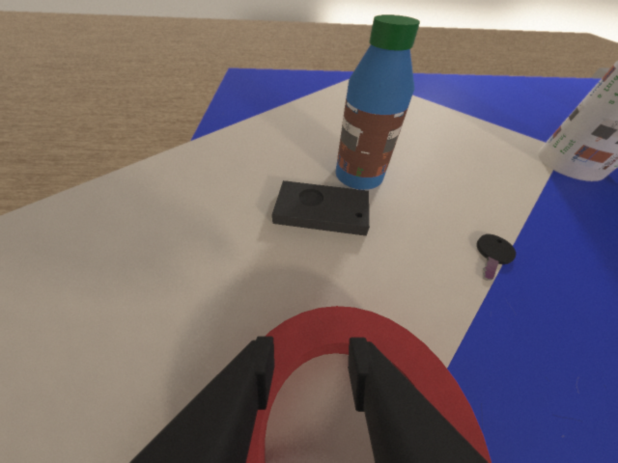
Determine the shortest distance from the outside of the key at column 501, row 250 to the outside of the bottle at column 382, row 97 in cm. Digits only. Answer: 9.8
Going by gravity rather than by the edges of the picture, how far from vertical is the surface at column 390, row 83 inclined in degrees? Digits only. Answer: 27
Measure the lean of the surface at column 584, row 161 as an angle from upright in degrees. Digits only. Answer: 1
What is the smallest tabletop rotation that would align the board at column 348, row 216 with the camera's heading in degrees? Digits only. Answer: 84
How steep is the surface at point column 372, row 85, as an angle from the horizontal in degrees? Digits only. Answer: 63
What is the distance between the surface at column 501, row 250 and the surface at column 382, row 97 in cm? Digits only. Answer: 15.1
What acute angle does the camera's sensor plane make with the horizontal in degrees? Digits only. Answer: 39
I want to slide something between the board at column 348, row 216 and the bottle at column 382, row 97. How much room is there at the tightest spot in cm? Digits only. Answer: 1.4
